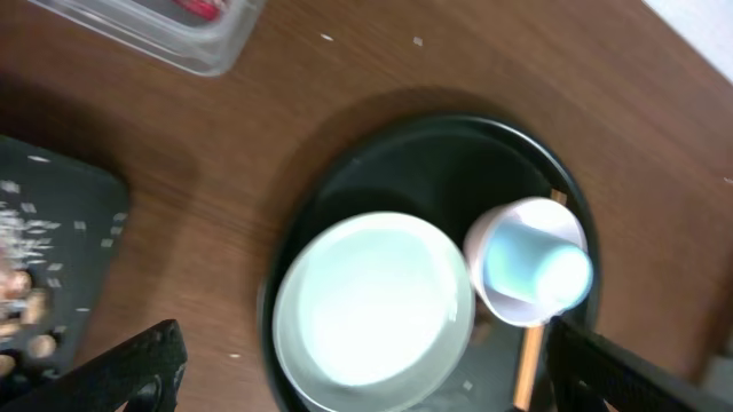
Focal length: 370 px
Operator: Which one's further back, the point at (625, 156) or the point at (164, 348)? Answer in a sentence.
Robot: The point at (625, 156), it's more distant.
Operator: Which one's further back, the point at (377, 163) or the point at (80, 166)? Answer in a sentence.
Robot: The point at (377, 163), it's more distant.
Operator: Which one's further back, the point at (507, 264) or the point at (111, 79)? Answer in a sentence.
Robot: The point at (507, 264), it's more distant.
